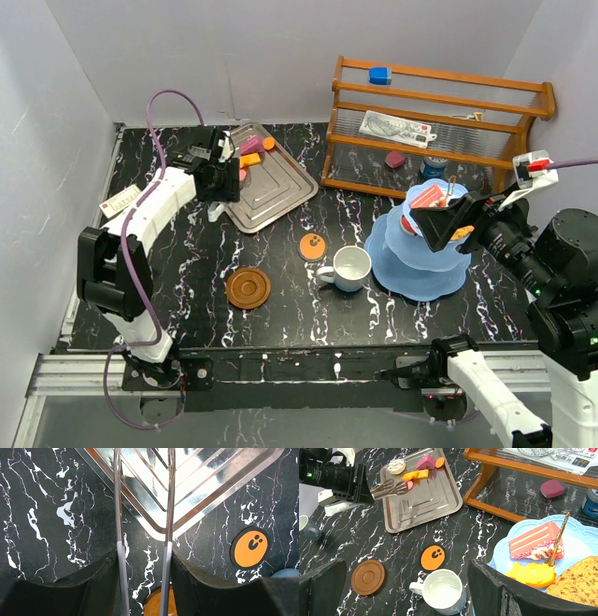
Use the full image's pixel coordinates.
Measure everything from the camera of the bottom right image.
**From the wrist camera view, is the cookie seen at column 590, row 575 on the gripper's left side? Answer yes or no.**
No.

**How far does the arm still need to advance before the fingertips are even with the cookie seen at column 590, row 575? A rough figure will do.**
45 millimeters.

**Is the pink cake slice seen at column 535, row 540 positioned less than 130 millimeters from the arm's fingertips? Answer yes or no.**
No.

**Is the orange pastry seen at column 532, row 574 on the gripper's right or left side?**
Right.

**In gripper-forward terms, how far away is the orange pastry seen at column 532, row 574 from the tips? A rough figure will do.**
66 millimeters.

